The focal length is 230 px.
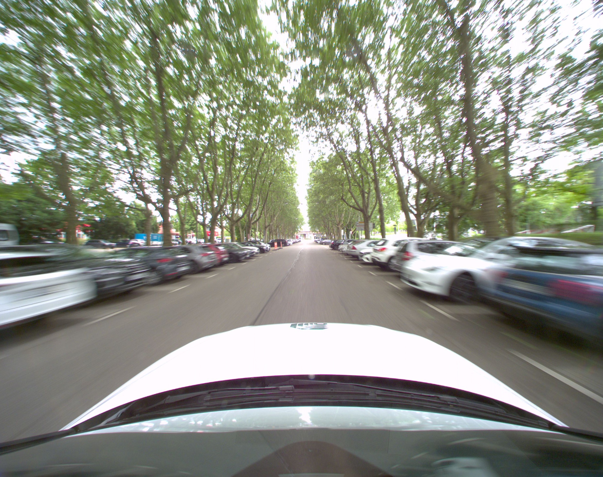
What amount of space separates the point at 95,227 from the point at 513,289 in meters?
53.9

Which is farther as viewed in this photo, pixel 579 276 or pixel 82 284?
pixel 82 284

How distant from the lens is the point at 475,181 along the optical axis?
10370 millimetres

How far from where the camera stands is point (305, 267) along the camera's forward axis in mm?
11967

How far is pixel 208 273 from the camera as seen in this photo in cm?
1047

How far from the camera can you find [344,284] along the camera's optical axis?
285 inches

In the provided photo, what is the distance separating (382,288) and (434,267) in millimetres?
1586

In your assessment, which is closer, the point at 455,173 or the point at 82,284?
the point at 82,284

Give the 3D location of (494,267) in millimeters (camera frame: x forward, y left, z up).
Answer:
(4347, -3647, -582)

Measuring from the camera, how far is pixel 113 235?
42459mm

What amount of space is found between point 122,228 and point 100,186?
1026 inches

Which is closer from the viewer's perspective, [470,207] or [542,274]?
[542,274]

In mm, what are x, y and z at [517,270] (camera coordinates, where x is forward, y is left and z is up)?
(3869, -3635, -556)

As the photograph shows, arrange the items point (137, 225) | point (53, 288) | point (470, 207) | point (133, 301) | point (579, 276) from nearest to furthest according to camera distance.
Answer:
point (579, 276) < point (53, 288) < point (133, 301) < point (470, 207) < point (137, 225)

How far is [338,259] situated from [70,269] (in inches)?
554

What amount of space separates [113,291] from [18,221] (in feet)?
124

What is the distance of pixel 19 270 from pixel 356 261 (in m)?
13.9

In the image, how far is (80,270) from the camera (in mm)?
4412

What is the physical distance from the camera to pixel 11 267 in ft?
11.7

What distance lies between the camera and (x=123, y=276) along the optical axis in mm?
6001

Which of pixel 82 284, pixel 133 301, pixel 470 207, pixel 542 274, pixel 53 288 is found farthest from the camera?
pixel 470 207

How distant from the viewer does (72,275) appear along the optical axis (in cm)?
432

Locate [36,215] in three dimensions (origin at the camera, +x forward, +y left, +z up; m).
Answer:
(29.17, 34.75, 2.75)
